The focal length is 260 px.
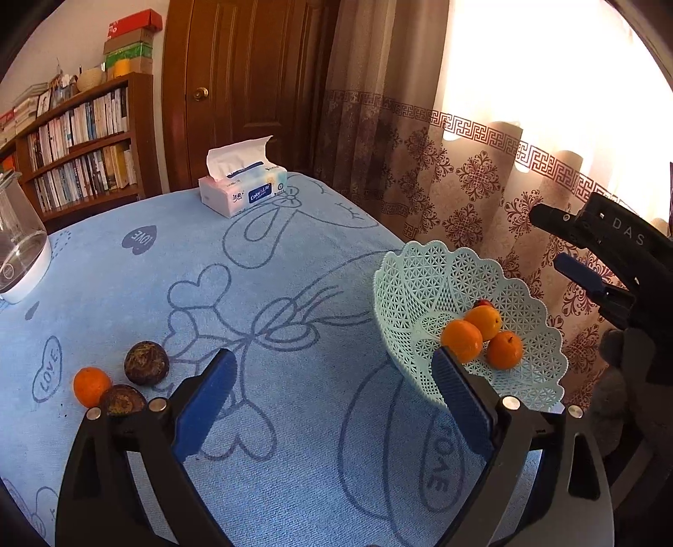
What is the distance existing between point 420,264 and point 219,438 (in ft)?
0.838

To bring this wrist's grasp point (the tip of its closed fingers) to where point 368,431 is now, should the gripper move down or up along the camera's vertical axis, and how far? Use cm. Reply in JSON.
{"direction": "down", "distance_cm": 8.0}

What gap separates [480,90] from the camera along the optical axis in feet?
1.501

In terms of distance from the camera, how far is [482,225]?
64.5cm

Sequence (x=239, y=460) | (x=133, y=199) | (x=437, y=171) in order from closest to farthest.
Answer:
(x=239, y=460), (x=437, y=171), (x=133, y=199)

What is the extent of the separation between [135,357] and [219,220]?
24.6cm

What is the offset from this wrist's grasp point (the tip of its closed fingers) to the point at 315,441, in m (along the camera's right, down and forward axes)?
(-0.013, 0.083, 0.029)

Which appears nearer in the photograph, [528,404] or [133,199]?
[528,404]

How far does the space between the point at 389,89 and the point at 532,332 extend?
0.891 metres

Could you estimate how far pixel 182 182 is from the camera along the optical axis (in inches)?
44.12

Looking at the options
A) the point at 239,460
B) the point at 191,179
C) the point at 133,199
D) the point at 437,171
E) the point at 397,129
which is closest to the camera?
the point at 239,460

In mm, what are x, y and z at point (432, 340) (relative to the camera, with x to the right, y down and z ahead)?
(97, 62, 237)

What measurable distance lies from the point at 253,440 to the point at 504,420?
16.2cm

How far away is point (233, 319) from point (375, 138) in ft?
2.830

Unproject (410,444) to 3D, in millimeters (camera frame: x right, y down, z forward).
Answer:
(58, 127, 161)

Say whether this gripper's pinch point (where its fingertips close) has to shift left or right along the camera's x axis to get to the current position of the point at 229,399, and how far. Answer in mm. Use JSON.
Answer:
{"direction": "left", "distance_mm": 81}

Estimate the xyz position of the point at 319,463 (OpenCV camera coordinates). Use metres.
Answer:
(-0.010, 0.130, 0.147)

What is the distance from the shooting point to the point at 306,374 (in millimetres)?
201

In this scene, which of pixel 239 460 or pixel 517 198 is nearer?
pixel 239 460

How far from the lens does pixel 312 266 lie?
300 mm

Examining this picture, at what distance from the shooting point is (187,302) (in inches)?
9.27

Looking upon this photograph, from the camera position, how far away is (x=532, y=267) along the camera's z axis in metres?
0.476

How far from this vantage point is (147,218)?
1.129 feet

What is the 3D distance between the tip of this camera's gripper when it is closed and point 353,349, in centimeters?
10.1

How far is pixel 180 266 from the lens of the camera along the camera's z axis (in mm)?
271

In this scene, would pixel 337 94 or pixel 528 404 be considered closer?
pixel 528 404

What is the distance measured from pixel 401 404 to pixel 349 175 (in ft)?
3.007
